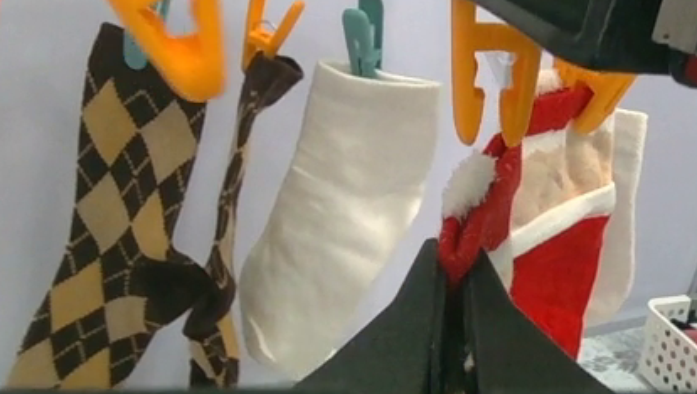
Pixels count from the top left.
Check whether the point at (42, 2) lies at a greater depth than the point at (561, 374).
yes

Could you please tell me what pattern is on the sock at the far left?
An argyle diamond pattern.

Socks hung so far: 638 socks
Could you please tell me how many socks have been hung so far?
So far, 638 socks have been hung.

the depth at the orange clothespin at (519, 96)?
~6.3 inches

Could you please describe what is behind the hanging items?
Behind the hanging items is a plain, pale grey-lavender wall.

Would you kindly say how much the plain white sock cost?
I can't tell from the photo.

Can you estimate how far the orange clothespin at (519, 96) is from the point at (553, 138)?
~5.0 inches

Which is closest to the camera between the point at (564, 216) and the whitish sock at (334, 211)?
the point at (564, 216)

